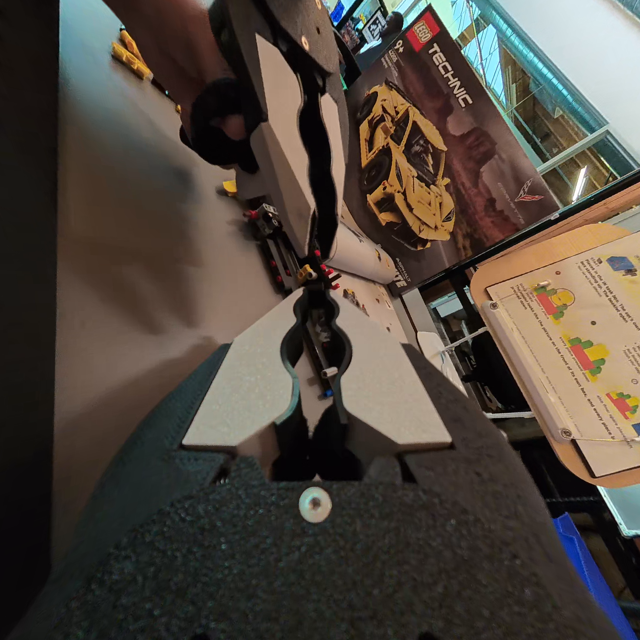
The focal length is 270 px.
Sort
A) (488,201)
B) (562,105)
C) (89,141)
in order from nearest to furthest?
(89,141)
(488,201)
(562,105)

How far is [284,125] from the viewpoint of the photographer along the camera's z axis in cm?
13.3

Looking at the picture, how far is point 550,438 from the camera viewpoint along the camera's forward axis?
1.221 ft

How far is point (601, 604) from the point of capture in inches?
10.91

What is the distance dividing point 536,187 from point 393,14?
2.016 metres

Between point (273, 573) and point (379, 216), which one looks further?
point (379, 216)

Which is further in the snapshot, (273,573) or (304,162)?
(304,162)

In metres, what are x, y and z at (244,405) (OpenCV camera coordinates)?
(-0.020, 0.023, 0.073)

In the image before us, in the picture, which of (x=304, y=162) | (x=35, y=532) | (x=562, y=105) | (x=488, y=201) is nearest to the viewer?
(x=35, y=532)

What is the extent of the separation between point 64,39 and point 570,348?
24.62 inches

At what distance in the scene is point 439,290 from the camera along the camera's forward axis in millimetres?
2533

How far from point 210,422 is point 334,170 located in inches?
6.10

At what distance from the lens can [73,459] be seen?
10.6 cm

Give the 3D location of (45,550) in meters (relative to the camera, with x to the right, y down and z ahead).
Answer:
(-0.088, 0.074, 0.086)

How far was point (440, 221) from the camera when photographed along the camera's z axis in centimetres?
44.8

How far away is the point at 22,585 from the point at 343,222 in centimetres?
44.6

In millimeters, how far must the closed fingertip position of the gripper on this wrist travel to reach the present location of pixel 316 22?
160

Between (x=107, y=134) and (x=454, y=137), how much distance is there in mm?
459

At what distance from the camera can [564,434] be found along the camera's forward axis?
0.355 m

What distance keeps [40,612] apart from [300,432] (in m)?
0.160

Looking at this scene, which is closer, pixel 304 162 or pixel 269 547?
pixel 269 547

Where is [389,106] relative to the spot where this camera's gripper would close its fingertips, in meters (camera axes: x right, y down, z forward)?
(0.121, -0.355, 0.313)

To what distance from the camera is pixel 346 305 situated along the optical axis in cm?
11.7

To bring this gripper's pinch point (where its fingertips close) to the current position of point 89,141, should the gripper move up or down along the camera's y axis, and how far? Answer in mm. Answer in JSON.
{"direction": "up", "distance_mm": 99}

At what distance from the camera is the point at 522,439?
1.676 m

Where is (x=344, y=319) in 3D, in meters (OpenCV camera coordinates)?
(0.010, 0.000, 0.108)

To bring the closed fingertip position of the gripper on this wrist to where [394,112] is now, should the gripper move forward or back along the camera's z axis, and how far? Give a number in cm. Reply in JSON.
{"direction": "forward", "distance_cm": 30.9}
